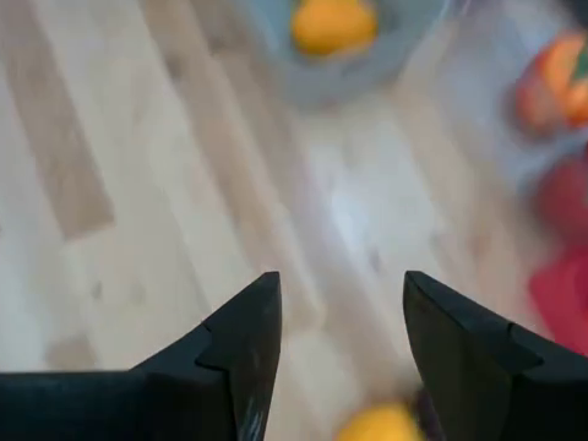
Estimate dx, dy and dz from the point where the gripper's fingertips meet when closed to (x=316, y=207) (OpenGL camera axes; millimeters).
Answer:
(7, 31, -241)

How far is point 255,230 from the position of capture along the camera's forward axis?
1.126ft

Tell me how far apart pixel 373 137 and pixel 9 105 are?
0.33 m

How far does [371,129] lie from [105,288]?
26.9cm

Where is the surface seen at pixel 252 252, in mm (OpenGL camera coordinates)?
(-34, -28, -340)

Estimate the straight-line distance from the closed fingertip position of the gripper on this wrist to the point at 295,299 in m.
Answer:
0.23

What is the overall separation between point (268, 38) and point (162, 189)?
0.507 feet

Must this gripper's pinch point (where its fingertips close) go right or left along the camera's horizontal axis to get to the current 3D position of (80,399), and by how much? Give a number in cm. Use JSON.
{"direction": "left", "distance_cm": 3.2}

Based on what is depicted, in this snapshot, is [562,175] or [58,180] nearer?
[562,175]

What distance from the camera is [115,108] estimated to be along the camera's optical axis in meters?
0.36

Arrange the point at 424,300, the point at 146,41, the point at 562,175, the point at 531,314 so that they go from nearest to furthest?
the point at 424,300
the point at 562,175
the point at 531,314
the point at 146,41

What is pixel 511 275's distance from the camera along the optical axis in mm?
345

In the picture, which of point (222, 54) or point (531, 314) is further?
point (222, 54)

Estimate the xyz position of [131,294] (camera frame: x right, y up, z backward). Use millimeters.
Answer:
(-133, -61, -328)

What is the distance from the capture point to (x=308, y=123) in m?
0.37

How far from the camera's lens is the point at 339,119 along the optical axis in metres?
0.37

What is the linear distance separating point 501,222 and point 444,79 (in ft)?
0.48

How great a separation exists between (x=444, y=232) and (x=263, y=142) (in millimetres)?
180

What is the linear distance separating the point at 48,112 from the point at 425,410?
1.319 feet

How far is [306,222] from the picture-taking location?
347 mm

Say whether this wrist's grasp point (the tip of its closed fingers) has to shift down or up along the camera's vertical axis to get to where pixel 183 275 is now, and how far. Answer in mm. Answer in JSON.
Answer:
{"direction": "down", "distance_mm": 26}

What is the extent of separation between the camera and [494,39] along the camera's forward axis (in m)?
0.39

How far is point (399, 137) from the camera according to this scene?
0.37 meters

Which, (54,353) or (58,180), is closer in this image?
(54,353)

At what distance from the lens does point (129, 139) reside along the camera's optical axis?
0.35 m

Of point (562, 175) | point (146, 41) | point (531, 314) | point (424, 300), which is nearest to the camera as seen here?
point (424, 300)

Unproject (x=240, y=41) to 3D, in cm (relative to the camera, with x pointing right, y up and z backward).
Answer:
(-5.0, 17.1, -38.0)
